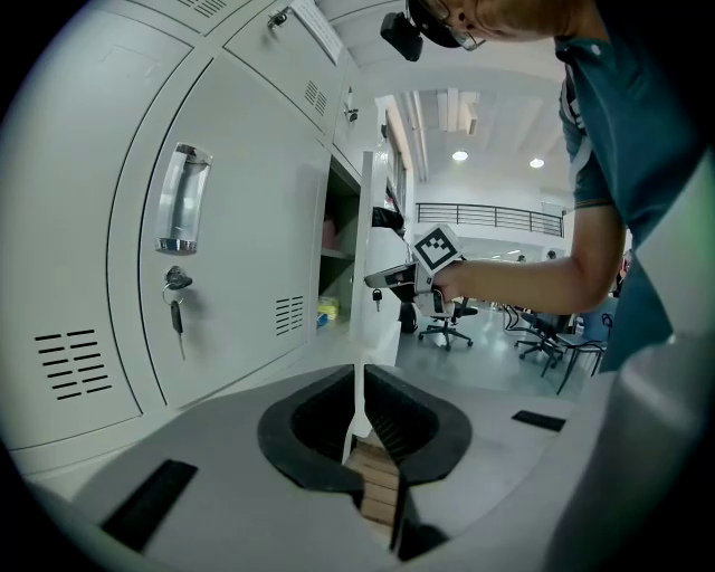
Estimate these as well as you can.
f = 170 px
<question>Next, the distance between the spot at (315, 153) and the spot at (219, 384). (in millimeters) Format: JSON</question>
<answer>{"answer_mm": 421}</answer>
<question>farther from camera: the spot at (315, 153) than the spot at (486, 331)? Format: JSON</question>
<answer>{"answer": false}</answer>
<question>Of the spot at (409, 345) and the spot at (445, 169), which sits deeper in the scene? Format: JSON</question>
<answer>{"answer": "spot at (445, 169)"}</answer>
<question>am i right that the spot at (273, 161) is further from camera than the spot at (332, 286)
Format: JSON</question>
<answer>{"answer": false}</answer>
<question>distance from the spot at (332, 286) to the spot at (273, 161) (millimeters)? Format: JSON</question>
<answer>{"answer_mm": 513}</answer>
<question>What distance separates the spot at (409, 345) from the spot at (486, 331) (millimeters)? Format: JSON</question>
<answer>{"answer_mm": 1518}</answer>
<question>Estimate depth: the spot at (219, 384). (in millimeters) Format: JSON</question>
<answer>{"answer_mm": 162}</answer>
